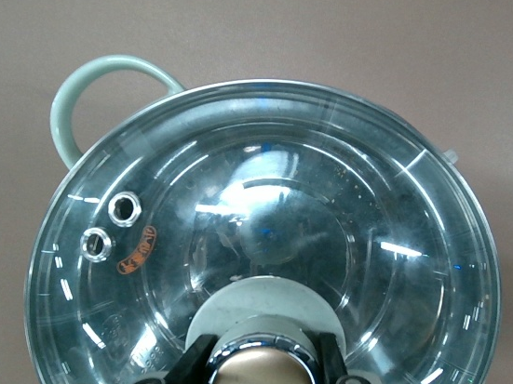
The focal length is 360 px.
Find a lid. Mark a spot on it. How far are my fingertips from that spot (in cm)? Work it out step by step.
Where the fingertips would meet: pixel (265, 353), depth ≈ 16.4 cm
Lid: pixel (230, 182), depth ≈ 19.2 cm
Ahead = object depth − fingertip depth = 19.2 − 16.4 = 2.8 cm
Right of the fingertips ≈ -2.0 cm
Down from the fingertips ≈ -8.0 cm
Straight-line distance = √(ahead² + right² + down²) = √(2.8² + (-2.0)² + (-8.0)²) = 8.7 cm
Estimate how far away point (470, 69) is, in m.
0.30
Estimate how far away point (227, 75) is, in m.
0.29
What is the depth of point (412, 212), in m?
0.19
